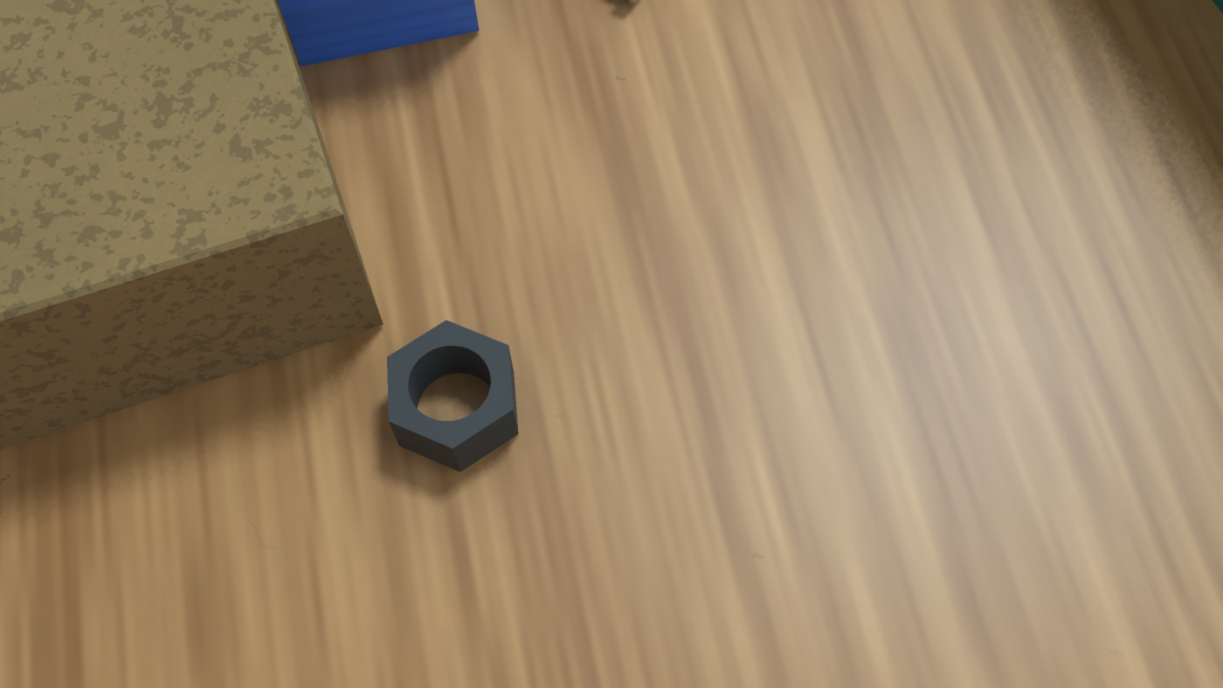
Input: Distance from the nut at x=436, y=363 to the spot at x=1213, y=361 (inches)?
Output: 5.0in
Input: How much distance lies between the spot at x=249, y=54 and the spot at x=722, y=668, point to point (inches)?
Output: 4.6in
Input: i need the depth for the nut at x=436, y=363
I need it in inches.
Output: 8.9in
